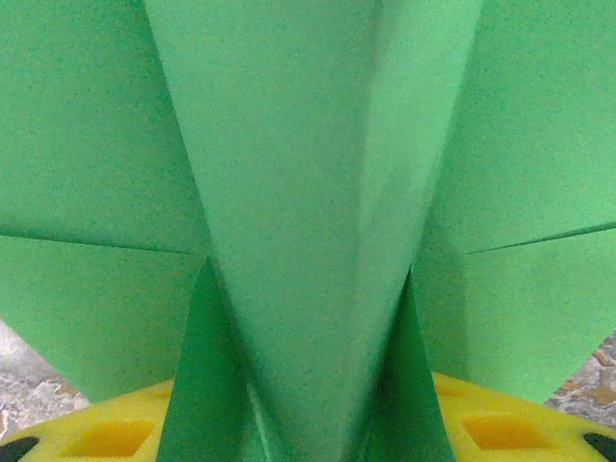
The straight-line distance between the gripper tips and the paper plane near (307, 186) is 5.6 centimeters.
